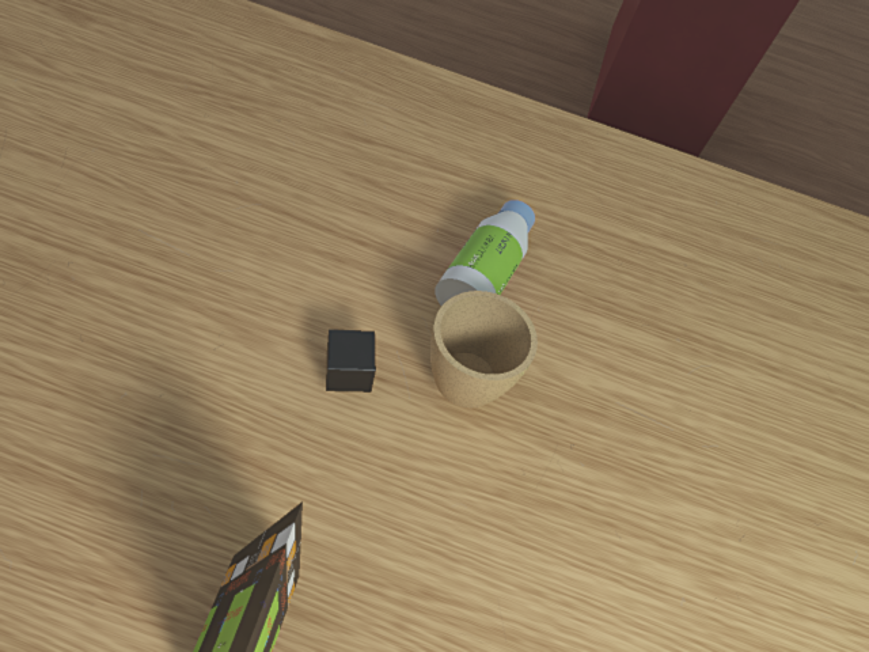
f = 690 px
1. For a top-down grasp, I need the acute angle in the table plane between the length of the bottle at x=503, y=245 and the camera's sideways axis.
62 deg
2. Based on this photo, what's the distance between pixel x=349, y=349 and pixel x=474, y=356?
10.2 cm
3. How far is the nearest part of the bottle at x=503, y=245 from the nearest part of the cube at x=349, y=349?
6.8 cm
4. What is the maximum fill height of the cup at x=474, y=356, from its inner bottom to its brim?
5.9 cm
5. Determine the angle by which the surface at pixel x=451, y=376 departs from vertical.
5 deg
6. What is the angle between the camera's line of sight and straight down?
35 deg
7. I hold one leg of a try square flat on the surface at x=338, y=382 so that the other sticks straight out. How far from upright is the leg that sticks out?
90 deg
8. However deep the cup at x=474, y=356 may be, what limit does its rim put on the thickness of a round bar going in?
6.3 cm
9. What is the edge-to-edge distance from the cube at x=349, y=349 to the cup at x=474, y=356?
3.8 cm
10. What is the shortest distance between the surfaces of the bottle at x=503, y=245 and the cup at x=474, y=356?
1.2 cm
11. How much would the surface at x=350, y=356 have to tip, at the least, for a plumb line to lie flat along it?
90 deg
